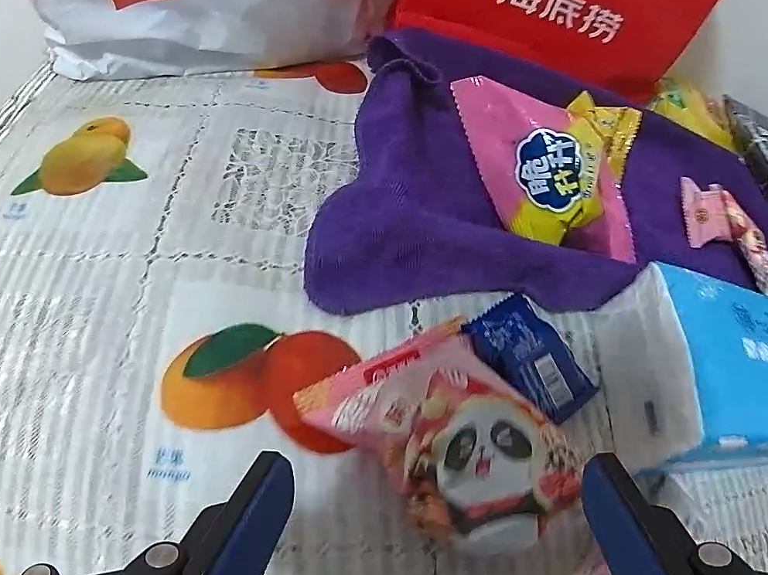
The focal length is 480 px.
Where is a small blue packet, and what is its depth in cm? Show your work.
Location: (528, 355)
Opposite edges: (485, 310), (581, 408)
Apparent size = sqrt((581 - 485)^2 + (408 - 310)^2) = 137 px
Actual size ≈ 6.0 cm
Distance = focal length * actual size / apparent size = 480 * 6.0 / 137 = 21.0 cm
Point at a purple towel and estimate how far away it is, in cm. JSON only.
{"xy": [431, 239], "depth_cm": 19.3}
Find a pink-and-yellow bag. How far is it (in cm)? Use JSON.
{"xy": [547, 170], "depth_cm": 20.3}
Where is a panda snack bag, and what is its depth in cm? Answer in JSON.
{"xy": [478, 456], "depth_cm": 13.9}
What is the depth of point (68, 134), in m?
0.204
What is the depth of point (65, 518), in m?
0.122
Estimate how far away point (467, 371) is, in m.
0.158
